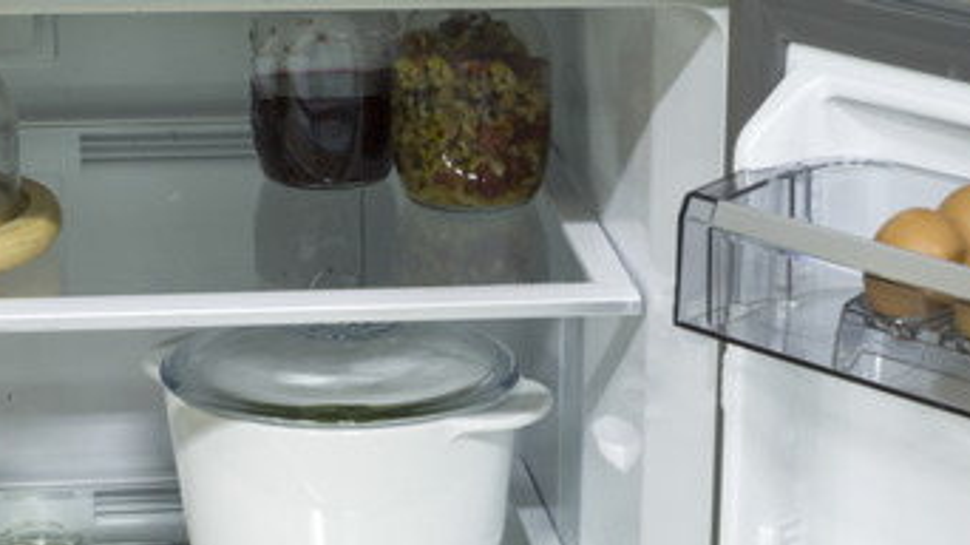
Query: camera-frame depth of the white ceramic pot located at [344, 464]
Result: 225.2 cm
